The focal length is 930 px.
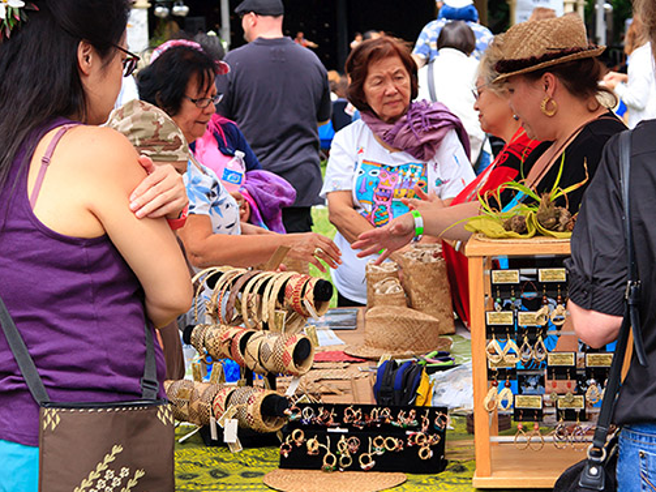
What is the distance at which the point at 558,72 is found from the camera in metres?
2.66

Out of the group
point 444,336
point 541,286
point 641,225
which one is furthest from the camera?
point 444,336

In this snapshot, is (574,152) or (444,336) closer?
(574,152)

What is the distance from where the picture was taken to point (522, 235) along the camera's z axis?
7.57 feet

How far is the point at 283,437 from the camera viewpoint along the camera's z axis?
2.49m

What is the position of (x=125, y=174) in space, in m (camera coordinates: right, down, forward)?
(-0.34, -0.12, 1.55)

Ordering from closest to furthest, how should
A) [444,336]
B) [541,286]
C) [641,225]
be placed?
1. [641,225]
2. [541,286]
3. [444,336]

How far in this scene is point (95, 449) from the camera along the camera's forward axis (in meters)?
1.54

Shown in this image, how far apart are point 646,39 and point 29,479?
51.5 inches

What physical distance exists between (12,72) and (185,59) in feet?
5.62

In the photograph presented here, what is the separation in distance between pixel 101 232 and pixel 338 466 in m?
1.20

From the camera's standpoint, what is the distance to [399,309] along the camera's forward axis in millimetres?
3312

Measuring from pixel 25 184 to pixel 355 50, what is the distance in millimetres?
2789

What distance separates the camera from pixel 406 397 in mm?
2647

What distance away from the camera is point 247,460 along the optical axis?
2.60 m

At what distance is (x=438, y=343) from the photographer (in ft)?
11.1

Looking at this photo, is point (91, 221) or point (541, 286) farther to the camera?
point (541, 286)

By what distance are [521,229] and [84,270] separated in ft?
3.92

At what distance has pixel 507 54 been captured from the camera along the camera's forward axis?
8.87 ft

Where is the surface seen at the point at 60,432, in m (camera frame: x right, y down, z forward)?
(-0.44, 0.31, 1.51)

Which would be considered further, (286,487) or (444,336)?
(444,336)

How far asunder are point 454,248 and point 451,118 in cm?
74

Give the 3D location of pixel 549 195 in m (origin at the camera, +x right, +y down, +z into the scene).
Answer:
(0.55, -0.13, 2.33)
